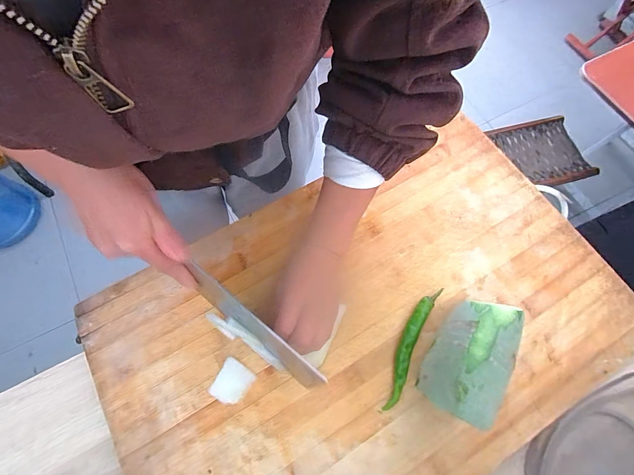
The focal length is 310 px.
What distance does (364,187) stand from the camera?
31.1 cm

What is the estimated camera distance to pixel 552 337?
34.7cm

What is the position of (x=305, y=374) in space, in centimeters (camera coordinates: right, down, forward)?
(-1.1, 13.2, 30.2)

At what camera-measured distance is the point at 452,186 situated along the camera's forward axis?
0.407 m

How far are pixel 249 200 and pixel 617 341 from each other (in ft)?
1.653

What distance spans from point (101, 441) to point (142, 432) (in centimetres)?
5.9

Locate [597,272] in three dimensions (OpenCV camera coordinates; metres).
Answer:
(0.334, 0.042, 0.371)

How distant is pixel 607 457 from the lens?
328mm

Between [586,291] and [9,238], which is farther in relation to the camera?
[9,238]

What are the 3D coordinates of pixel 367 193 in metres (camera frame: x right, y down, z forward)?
(0.052, -0.045, 0.319)

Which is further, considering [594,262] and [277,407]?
[594,262]

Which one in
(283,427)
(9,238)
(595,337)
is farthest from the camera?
(9,238)

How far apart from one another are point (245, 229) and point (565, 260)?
393 millimetres

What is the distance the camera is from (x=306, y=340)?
279 millimetres

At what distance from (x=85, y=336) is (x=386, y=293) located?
337mm

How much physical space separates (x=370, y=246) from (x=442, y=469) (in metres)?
0.237

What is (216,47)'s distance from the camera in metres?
0.144

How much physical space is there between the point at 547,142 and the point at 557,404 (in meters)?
0.959

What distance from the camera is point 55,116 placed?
136mm

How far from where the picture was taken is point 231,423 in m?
0.315

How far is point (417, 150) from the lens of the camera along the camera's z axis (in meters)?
0.282

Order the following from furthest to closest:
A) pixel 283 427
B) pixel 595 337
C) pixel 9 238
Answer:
pixel 9 238, pixel 595 337, pixel 283 427
